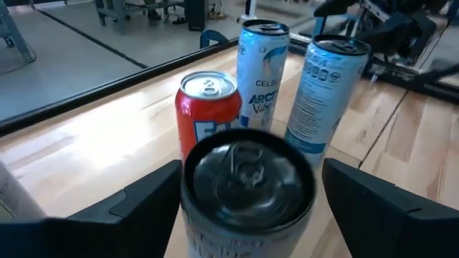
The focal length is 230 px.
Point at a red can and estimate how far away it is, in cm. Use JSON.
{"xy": [208, 97], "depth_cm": 20.5}
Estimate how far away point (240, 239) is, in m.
0.08
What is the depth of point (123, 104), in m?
0.47
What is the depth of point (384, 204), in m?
0.07
